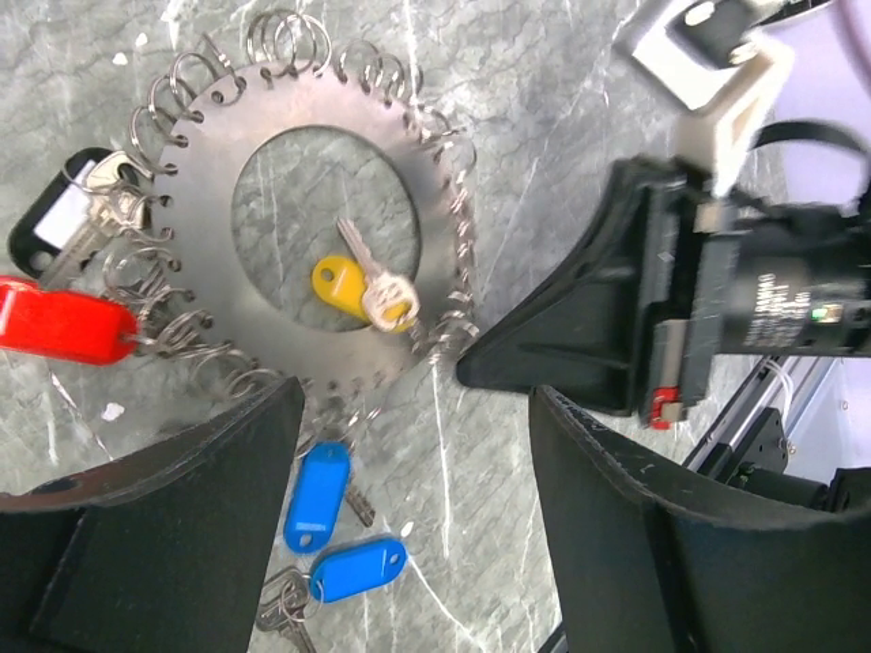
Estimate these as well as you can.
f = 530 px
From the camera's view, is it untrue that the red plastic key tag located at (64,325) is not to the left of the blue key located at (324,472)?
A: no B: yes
B: yes
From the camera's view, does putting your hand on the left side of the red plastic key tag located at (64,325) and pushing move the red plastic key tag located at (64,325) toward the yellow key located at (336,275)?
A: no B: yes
B: yes
